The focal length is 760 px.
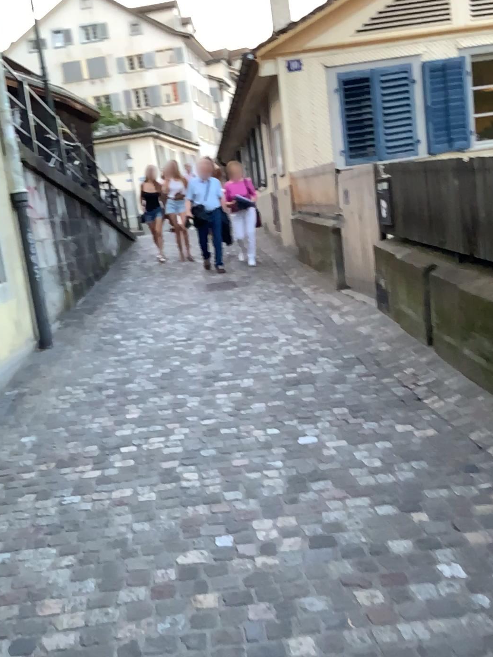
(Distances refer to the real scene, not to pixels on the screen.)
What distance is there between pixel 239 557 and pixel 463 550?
800mm

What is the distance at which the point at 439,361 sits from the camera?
16.1 ft

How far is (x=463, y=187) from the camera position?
14.7ft

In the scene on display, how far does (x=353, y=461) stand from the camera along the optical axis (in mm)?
3559

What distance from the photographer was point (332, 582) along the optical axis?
2508 millimetres

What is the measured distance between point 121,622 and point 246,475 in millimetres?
1233

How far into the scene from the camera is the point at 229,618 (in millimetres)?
2345

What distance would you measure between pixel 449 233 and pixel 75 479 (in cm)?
278

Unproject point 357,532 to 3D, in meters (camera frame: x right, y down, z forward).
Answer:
(0.42, 0.78, 2.85)

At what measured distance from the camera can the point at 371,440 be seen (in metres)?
3.80

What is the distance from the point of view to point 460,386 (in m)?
4.37

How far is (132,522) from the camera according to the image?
312cm

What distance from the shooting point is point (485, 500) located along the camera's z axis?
3.01 m

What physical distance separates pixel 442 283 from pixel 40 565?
9.75 ft

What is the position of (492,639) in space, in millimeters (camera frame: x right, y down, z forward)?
(704, 891, 2131)

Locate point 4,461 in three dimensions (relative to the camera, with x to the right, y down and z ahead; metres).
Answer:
(-1.29, 0.71, 4.03)
